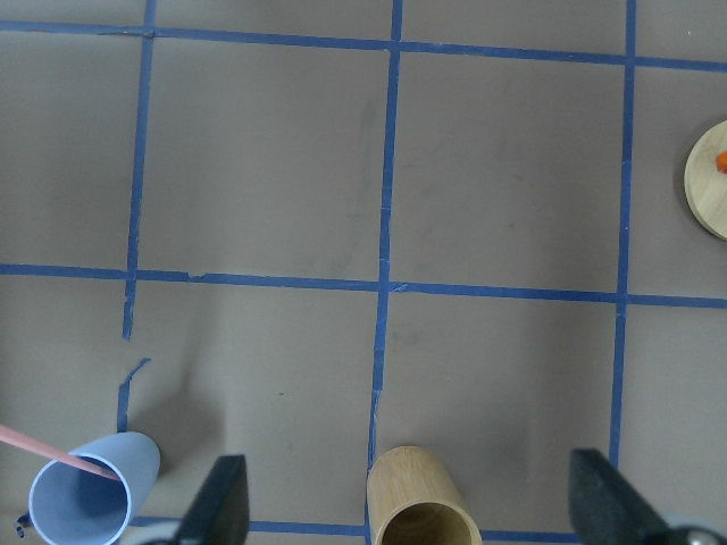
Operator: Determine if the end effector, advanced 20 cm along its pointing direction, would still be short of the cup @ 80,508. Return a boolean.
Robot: true
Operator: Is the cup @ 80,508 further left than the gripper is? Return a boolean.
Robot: true
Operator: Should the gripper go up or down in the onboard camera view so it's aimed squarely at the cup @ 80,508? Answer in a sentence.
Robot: Judging by the wrist camera, the tool tip reaches alignment with the cup @ 80,508 by moving down.
